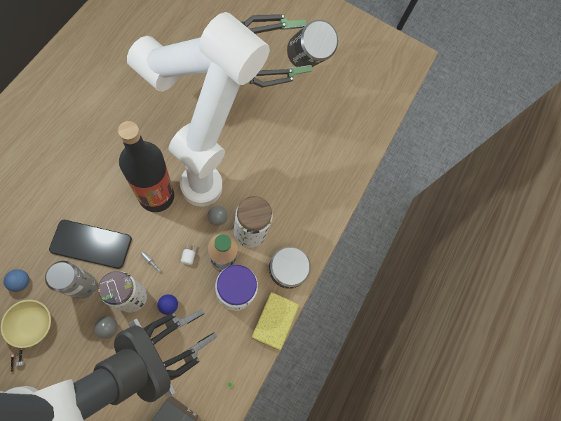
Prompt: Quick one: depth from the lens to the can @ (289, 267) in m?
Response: 0.914 m

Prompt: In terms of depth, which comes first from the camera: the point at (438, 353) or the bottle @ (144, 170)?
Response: the bottle @ (144, 170)

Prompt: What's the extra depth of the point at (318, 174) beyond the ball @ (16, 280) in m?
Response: 0.185 m

